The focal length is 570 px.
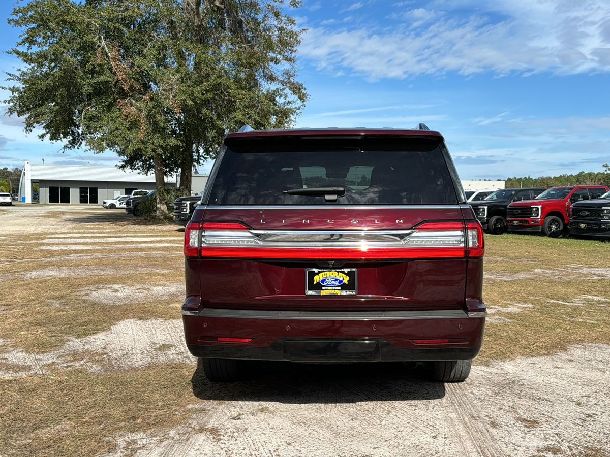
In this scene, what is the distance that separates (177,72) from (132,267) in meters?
14.8

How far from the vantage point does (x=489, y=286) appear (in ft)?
29.9

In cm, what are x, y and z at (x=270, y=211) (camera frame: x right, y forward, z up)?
(-22, 359, 10)

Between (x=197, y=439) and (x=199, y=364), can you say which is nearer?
(x=197, y=439)

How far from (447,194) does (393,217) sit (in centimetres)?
45

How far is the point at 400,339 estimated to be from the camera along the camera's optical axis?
3.50 meters

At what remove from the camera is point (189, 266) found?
12.2 ft

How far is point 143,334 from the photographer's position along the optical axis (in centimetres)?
598

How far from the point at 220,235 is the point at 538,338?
383cm

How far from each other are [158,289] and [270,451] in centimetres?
583

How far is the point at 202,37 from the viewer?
1109 inches

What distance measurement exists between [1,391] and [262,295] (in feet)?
7.31

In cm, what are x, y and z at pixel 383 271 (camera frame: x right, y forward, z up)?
(49, 351, -27)

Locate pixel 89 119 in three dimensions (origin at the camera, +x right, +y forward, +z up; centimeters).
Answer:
(-917, 2439, 467)

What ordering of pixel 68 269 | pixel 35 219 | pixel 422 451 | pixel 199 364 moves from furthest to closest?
pixel 35 219 → pixel 68 269 → pixel 199 364 → pixel 422 451

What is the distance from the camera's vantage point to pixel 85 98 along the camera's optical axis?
24.8 meters

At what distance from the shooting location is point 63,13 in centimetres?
2416

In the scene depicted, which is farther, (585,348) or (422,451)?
(585,348)

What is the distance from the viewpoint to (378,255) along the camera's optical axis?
3.47 m

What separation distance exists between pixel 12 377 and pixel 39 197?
7972cm

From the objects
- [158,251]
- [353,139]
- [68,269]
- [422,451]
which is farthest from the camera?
[158,251]

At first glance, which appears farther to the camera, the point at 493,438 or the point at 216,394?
the point at 216,394

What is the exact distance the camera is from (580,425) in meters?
3.63
